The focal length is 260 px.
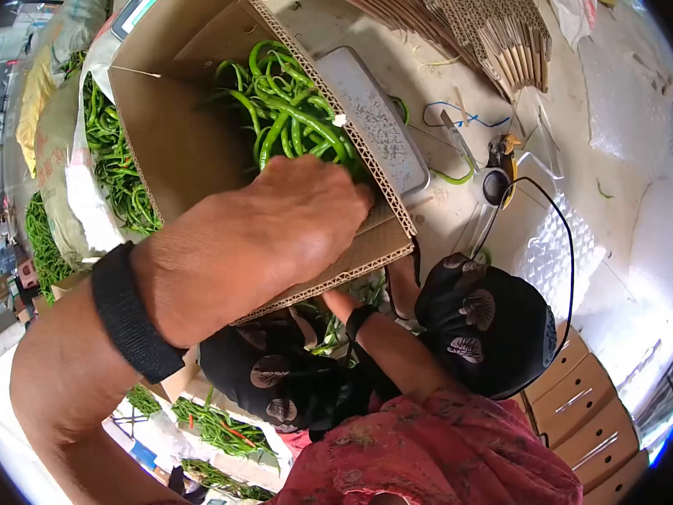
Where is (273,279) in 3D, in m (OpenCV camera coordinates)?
(-0.029, 0.012, 0.115)

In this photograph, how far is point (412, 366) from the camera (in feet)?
1.005

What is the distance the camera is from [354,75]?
412 millimetres

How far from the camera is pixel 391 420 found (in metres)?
0.230

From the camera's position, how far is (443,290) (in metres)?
0.354

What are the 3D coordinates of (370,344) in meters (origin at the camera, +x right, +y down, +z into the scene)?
(0.051, 0.137, 0.365)

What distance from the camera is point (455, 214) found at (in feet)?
1.822

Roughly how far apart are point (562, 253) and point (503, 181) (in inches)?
11.06

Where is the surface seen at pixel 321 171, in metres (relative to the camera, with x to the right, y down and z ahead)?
(-0.009, -0.050, 0.156)

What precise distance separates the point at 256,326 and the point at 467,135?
563mm

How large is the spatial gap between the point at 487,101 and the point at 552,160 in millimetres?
229

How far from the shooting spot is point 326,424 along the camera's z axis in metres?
0.344

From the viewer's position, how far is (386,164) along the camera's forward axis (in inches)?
18.22

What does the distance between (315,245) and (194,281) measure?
0.203ft

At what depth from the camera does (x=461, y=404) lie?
21.6 cm

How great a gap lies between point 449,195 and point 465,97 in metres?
0.236

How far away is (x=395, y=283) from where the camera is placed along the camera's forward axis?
22.25 inches

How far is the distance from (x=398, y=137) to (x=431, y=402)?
43.1cm
